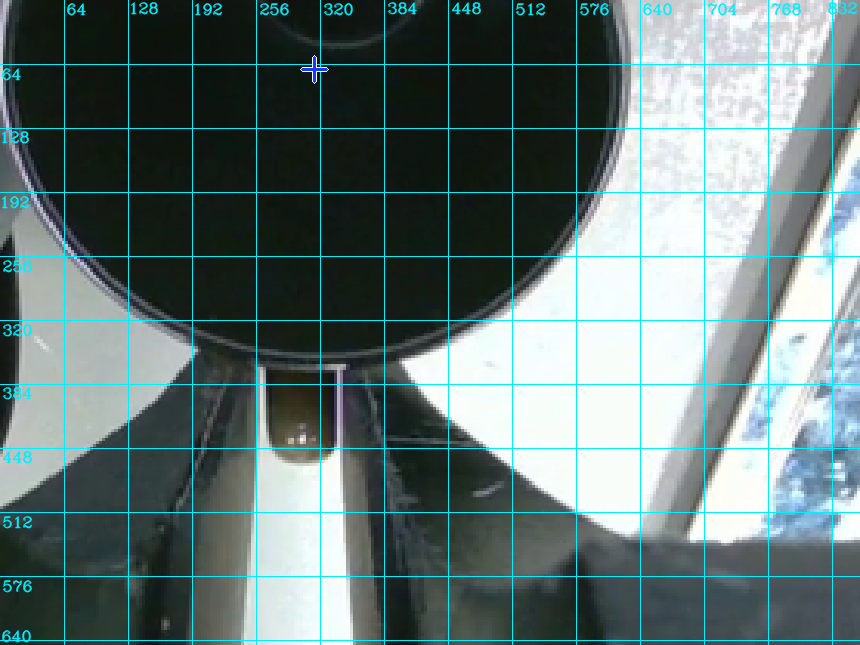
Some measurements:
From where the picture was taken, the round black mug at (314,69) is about 17 centimeters away.
